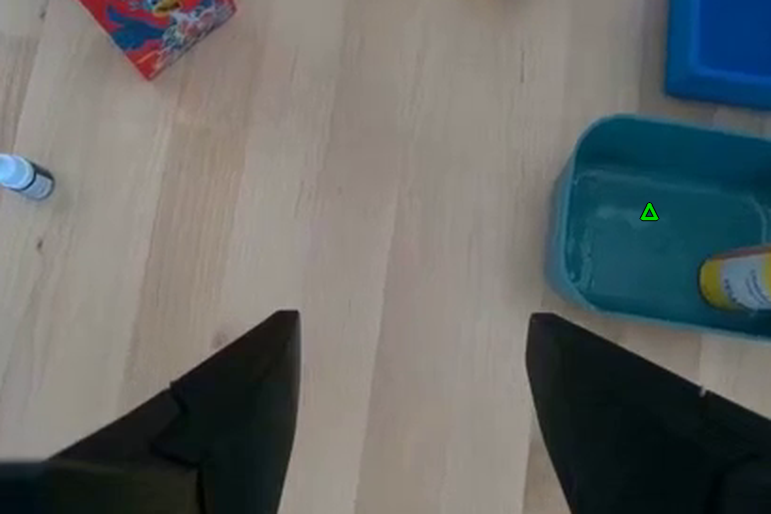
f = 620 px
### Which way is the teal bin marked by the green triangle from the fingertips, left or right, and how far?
Around 6.3 inches right.

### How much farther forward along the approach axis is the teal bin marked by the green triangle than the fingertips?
9.9 inches along the approach axis.

